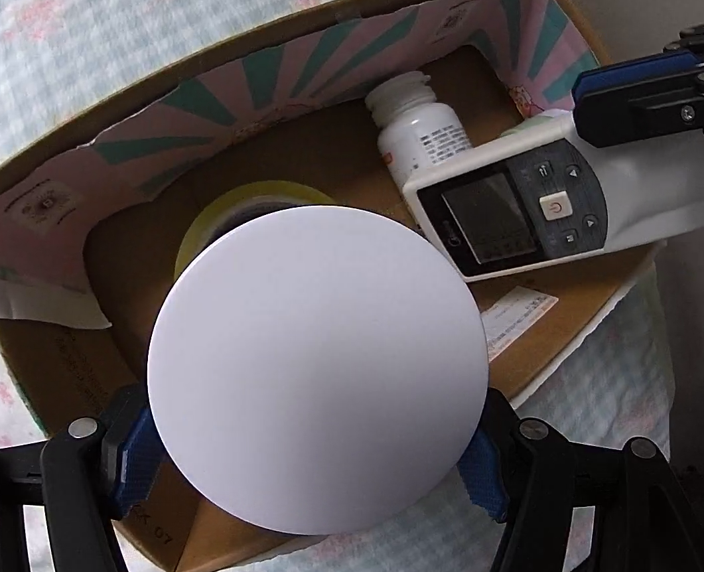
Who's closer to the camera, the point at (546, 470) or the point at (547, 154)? The point at (546, 470)
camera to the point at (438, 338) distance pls Approx. 69 mm
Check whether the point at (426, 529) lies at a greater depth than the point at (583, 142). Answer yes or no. Yes
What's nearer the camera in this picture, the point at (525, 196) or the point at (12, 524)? The point at (12, 524)
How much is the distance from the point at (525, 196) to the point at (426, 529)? Approx. 222 mm
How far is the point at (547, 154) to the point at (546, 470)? Approx. 108 mm
